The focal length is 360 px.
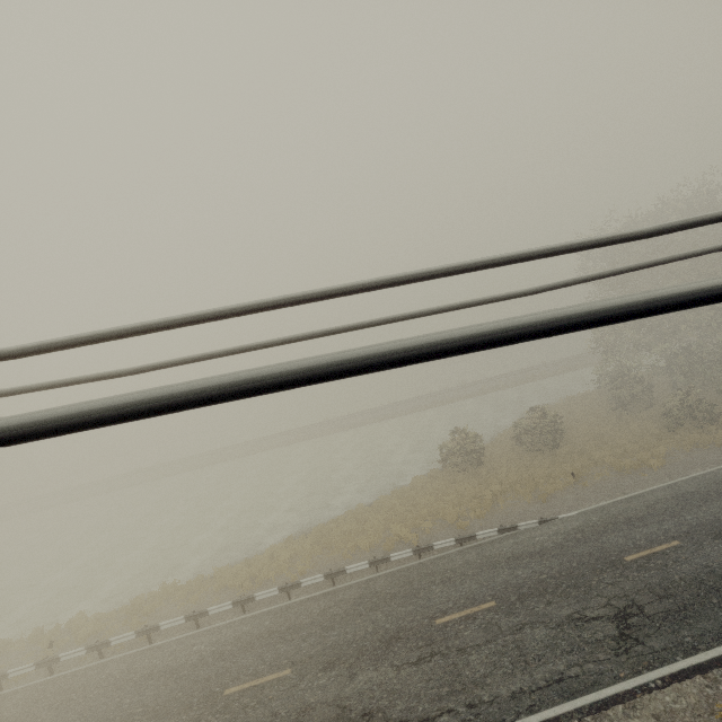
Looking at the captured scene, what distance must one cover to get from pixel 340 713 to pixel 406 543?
8.32 metres

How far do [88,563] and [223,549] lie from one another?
11858 millimetres

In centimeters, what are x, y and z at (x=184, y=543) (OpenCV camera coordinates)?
(-1253, 1293, 2562)

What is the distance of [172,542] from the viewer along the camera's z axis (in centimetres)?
2636

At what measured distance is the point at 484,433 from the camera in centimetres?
3173

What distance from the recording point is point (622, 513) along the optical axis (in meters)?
16.0

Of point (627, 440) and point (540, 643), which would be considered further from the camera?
point (627, 440)

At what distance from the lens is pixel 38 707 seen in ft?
43.5

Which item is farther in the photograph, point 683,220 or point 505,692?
point 505,692

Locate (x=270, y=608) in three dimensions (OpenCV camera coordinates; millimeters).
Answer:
(-3929, 10712, 15617)

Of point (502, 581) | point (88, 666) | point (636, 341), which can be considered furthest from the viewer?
point (636, 341)

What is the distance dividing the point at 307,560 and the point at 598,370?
27917 millimetres

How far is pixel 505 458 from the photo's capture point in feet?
79.0

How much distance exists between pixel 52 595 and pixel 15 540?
19428mm

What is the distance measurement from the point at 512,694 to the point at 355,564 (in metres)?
7.46

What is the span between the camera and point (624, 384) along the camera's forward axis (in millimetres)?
27172

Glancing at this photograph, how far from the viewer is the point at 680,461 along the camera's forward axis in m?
19.3

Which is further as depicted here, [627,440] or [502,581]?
[627,440]

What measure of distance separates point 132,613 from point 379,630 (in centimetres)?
1310

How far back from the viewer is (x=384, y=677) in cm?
1113

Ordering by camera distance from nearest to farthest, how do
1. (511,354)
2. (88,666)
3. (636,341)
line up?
(88,666), (636,341), (511,354)
